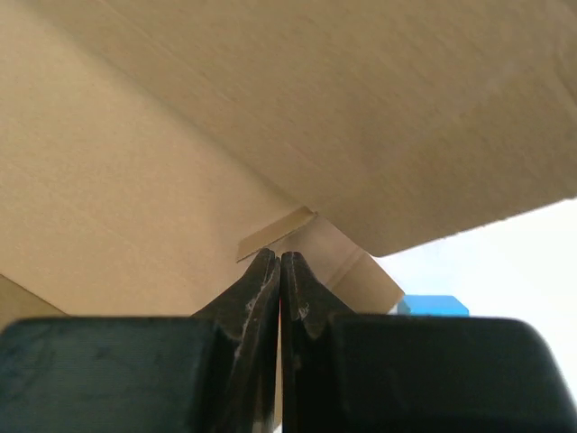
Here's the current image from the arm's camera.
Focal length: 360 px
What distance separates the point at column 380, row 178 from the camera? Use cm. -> 10.1 cm
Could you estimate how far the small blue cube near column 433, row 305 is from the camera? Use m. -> 0.171 m
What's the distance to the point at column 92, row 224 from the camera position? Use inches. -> 7.2 in
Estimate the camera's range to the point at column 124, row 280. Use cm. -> 18.3 cm
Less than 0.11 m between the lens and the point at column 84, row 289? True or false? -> false
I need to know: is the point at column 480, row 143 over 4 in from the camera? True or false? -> false
